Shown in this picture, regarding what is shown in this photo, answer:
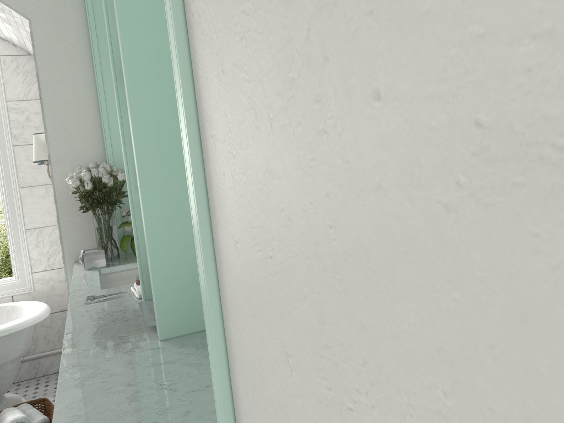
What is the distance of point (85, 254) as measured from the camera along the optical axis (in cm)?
291

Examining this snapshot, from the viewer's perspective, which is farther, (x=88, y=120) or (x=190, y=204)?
(x=88, y=120)

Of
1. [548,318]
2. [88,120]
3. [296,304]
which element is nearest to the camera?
[548,318]

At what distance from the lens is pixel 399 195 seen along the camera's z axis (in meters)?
0.29

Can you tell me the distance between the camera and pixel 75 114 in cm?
327

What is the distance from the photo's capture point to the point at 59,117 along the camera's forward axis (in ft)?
10.6

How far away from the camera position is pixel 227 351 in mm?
771

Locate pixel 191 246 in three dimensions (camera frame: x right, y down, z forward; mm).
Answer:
(-289, 178, 1569)

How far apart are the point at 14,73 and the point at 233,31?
14.3ft

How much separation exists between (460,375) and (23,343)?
394 cm

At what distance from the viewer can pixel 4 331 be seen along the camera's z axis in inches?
129

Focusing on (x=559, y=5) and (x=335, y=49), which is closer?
(x=559, y=5)

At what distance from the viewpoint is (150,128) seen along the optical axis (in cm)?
151

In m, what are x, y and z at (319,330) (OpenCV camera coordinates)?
(0.03, 0.12, 0.43)

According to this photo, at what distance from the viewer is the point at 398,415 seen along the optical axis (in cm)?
32

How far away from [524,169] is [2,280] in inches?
189

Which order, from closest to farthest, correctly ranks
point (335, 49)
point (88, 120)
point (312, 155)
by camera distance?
1. point (335, 49)
2. point (312, 155)
3. point (88, 120)

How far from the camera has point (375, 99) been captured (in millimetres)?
301

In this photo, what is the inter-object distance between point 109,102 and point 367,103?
3268 millimetres

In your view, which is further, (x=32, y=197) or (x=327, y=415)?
(x=32, y=197)

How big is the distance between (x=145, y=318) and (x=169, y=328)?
0.67 feet

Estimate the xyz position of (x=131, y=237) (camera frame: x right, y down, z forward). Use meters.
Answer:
(-1.00, 0.30, 3.23)

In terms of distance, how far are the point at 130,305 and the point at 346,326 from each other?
1.80m
